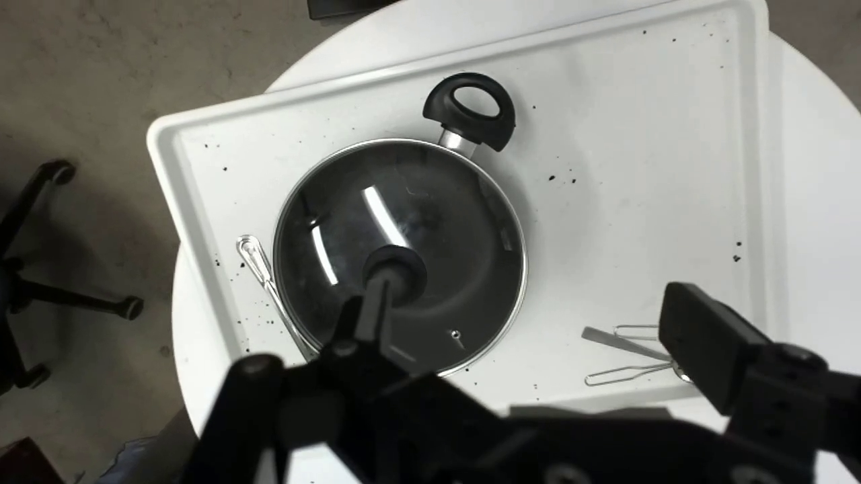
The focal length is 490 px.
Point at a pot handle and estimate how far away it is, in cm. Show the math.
Location: (488, 130)
Edge pixels: (434, 87), (514, 126)
Size in the image = sqrt((514 - 434)**2 + (126 - 87)**2) = 89 px
Real size ~ 7.8 cm
Distance = focal length * real size / size in the image = 490 * 7.8 / 89 = 42.9 cm
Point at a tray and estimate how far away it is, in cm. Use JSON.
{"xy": [632, 85], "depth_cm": 51.6}
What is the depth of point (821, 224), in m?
0.54
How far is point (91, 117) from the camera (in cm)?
132.3
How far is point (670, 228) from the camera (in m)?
0.56
